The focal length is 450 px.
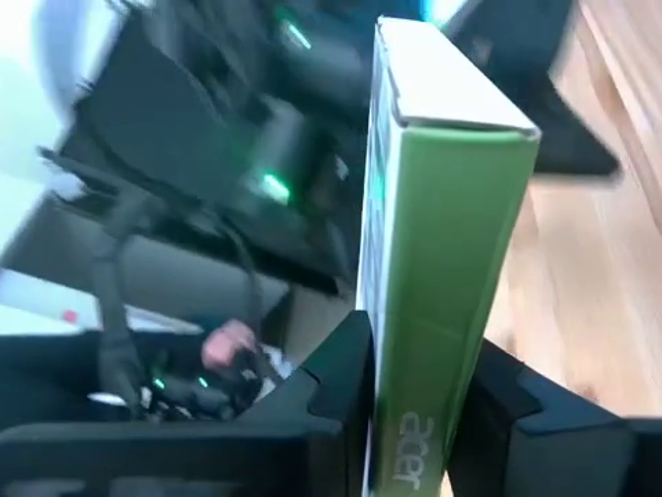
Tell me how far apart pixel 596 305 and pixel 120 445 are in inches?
11.73

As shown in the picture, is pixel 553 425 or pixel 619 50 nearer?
pixel 553 425

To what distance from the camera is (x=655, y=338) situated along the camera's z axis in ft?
0.747

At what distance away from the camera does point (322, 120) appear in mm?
196

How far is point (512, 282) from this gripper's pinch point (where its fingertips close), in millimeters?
273

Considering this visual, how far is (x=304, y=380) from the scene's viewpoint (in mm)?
70

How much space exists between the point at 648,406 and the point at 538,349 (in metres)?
0.084

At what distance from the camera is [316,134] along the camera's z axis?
0.637 ft

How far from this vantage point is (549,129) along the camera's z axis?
0.215 m

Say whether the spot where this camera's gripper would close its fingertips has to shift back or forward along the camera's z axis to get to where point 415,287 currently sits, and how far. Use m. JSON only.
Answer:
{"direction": "back", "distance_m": 0.048}

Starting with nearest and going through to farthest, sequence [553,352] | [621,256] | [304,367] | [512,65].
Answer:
[304,367]
[512,65]
[621,256]
[553,352]

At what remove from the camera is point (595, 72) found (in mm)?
352

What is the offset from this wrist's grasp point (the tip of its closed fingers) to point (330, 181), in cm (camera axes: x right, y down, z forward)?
(-1.8, -4.9, 9.6)

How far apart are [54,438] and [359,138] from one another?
182 mm

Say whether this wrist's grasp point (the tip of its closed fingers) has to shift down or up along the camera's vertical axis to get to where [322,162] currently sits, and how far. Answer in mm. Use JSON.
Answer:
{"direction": "up", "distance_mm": 57}

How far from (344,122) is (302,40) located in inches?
1.54

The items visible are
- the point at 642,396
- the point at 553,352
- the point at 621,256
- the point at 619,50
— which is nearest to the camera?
the point at 642,396

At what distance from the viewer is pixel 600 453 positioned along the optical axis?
1.50 inches

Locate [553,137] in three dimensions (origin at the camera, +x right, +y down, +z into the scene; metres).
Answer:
(0.111, -0.056, 0.215)

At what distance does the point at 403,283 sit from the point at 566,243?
298mm

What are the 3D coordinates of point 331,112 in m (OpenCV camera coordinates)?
(0.001, -0.060, 0.196)

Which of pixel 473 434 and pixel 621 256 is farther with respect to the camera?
pixel 621 256

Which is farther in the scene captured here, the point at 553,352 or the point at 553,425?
the point at 553,352

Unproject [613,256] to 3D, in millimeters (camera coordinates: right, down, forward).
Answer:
(179, 5, 271)

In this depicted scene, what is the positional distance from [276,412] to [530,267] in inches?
12.55

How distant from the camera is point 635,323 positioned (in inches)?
9.50

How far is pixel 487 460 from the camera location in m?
0.065
